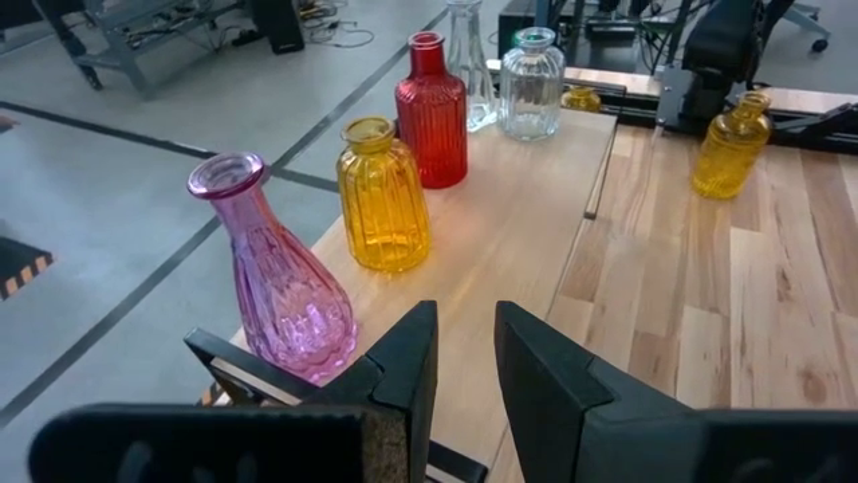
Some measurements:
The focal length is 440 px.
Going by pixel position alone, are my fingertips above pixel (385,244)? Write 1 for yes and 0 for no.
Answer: 0.
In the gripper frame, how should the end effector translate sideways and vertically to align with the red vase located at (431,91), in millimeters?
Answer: The sideways and vertical offset from the gripper's axis to the red vase located at (431,91) is 12 millimeters to the left and 53 millimeters up.
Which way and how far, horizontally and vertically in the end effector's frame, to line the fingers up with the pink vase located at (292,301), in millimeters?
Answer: In the gripper's frame, pointing the fingers straight at the pink vase located at (292,301) calls for a shift of 87 millimeters to the left and 55 millimeters down.
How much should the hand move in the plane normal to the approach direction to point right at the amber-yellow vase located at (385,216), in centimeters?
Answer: Go 4.3 centimeters to the left and 2.9 centimeters down.
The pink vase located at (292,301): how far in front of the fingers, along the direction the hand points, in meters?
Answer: About 0.118 meters along the axis.
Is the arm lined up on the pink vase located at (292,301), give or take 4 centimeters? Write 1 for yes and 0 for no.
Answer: 0
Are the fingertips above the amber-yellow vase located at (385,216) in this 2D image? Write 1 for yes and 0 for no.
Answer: 0.
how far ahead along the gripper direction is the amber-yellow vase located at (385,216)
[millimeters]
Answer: 196 millimeters from the fingertips.
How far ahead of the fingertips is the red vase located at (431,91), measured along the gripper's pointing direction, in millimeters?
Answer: About 266 millimeters.
